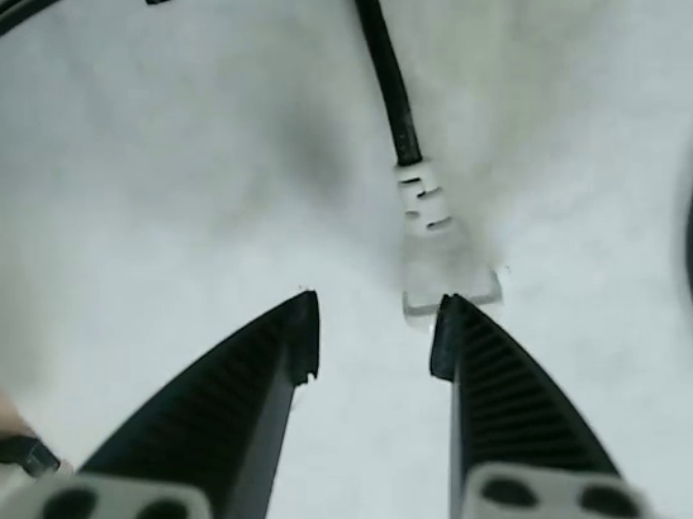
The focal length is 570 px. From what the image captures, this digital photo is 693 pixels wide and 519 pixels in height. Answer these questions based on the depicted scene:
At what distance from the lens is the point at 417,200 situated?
13.8cm

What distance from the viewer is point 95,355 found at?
165mm

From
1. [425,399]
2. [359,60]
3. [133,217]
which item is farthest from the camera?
[425,399]

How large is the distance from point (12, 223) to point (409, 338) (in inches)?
4.22

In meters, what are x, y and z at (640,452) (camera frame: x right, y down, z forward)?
(0.088, 0.058, 0.178)

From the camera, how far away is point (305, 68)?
124 millimetres

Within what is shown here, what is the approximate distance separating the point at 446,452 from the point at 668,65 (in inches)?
4.81

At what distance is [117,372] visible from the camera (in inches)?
6.63

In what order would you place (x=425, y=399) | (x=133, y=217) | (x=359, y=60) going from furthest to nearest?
(x=425, y=399)
(x=133, y=217)
(x=359, y=60)

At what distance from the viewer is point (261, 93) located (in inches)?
4.98

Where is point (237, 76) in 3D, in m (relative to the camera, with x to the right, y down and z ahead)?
(-0.024, -0.040, 0.125)

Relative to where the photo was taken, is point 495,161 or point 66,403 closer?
point 495,161

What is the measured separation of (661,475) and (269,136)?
0.517ft

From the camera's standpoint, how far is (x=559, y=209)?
0.138m

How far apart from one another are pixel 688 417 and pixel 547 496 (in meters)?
0.120

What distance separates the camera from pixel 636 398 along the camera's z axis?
16.7 cm

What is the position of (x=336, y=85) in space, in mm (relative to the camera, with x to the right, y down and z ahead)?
(-2, -38, 125)

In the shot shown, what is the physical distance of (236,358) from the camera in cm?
10.9

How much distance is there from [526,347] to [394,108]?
77 mm

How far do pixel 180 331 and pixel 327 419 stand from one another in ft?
0.169

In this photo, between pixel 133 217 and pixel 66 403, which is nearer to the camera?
pixel 133 217

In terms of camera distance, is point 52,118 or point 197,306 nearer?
point 52,118

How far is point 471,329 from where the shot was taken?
0.118 meters
